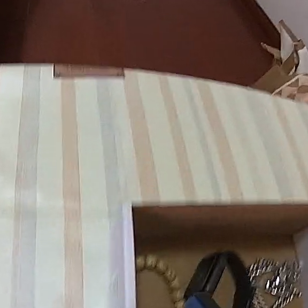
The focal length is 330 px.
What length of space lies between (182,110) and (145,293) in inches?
7.20

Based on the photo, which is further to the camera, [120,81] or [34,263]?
[120,81]

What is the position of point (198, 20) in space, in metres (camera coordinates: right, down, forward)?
(0.213, -0.543, 1.276)

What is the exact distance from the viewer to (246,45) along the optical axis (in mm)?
1256

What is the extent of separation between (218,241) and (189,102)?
0.15 m

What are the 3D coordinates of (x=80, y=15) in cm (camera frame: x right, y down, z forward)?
(-24.0, -52.5, 113.5)

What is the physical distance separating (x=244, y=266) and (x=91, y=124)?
18.0 cm

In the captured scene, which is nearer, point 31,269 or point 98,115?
point 31,269

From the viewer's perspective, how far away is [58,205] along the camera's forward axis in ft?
0.81

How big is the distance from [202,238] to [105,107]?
15.3 cm

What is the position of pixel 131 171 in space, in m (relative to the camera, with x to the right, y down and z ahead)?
(-0.019, 0.015, 0.279)

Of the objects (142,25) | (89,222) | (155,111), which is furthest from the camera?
(142,25)

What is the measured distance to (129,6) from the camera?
122.8 centimetres

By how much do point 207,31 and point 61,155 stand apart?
3.688 feet

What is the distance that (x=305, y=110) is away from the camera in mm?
390

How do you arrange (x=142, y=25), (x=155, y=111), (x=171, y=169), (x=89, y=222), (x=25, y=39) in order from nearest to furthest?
(x=89, y=222) → (x=171, y=169) → (x=155, y=111) → (x=25, y=39) → (x=142, y=25)

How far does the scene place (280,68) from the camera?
850 millimetres

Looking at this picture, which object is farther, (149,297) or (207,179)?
(207,179)

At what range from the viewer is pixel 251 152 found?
1.067 feet

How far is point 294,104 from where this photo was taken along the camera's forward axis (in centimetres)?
39.1

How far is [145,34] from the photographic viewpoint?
1139 millimetres

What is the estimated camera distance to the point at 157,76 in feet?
1.16

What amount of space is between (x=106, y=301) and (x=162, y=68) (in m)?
0.92
